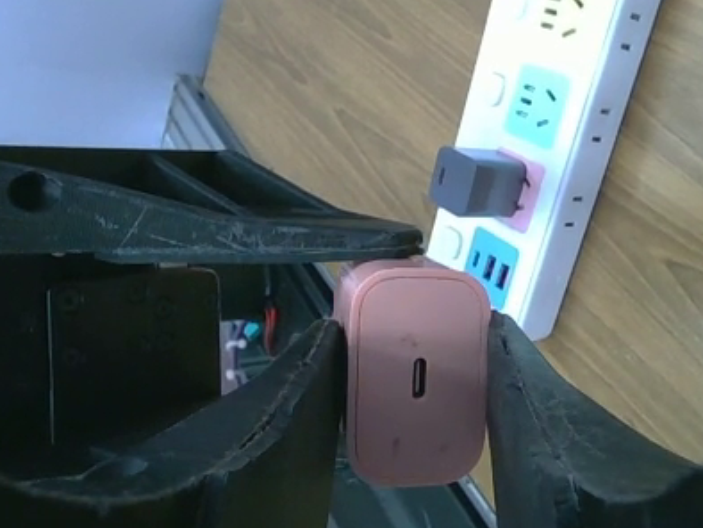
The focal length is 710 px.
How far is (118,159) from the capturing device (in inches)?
7.34

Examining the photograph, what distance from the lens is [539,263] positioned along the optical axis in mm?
323

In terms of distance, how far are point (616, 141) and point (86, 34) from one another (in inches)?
22.63

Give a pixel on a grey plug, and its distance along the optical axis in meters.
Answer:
(477, 181), 0.310 meters

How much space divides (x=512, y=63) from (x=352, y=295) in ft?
0.753

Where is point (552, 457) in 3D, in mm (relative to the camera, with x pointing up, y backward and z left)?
(-21, -73, -21)

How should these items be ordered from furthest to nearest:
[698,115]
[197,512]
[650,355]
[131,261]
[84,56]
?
[84,56] > [650,355] > [698,115] > [131,261] > [197,512]

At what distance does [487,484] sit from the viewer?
0.401 m

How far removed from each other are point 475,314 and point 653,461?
0.223 feet

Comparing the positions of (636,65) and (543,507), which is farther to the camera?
(636,65)

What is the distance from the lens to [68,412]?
19.0 centimetres

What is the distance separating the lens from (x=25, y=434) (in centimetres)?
18.0

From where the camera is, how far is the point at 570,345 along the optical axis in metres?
0.345

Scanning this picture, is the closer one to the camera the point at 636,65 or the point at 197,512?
the point at 197,512

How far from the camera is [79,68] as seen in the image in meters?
0.732

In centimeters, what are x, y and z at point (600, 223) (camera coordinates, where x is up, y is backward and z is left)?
(1.9, -32.5, -11.9)

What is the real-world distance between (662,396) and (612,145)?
0.382 feet

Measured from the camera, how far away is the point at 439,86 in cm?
42.1
